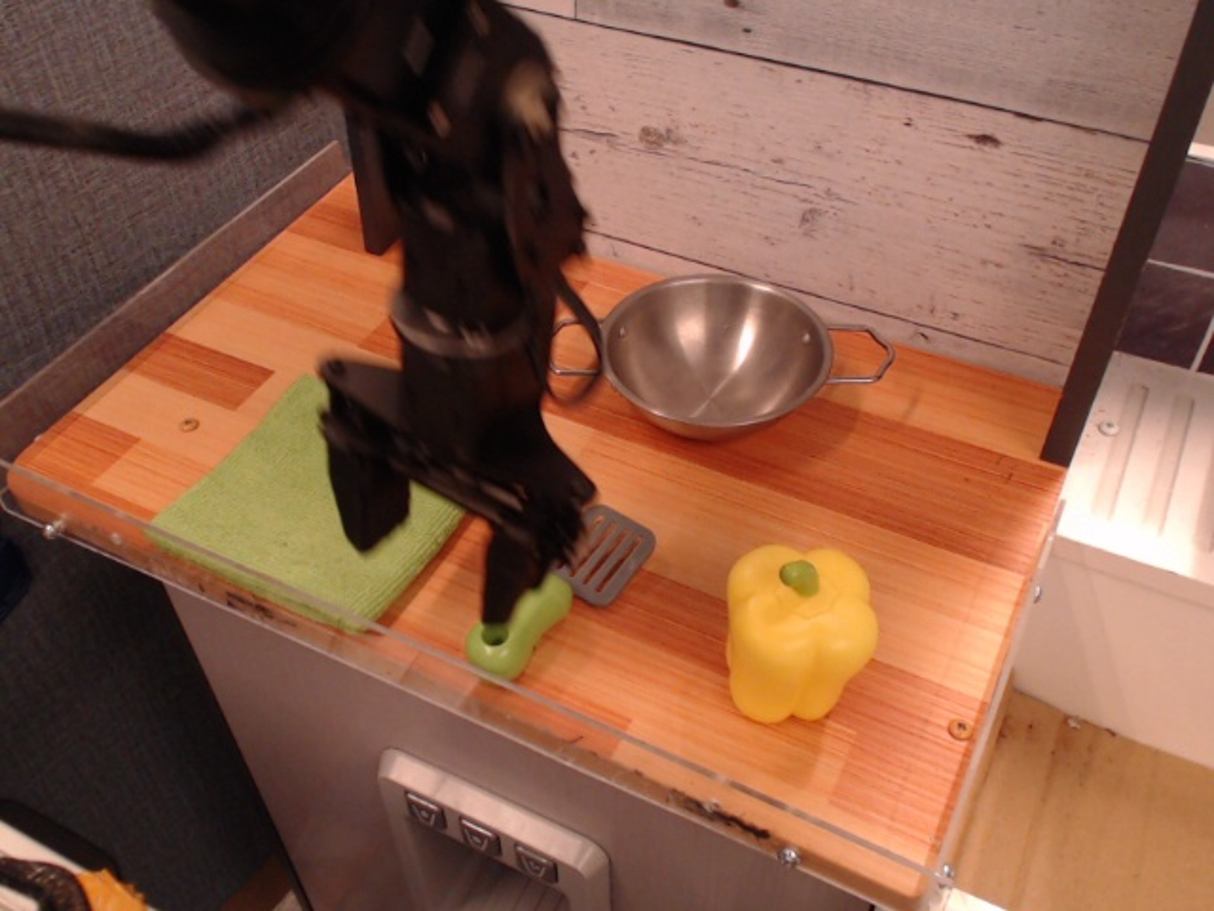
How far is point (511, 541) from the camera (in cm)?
35.5
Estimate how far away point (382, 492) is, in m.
0.40
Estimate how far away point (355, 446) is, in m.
0.38
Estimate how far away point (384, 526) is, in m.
0.41
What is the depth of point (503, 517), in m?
0.36
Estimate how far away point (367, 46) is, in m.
0.21
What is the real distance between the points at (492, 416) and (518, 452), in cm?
1.4
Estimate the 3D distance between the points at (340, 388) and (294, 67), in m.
0.17
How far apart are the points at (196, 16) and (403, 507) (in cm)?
22.5
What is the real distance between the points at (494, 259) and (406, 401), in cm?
6.2
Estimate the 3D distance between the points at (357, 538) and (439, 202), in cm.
14.0
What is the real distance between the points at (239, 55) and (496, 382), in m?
0.15
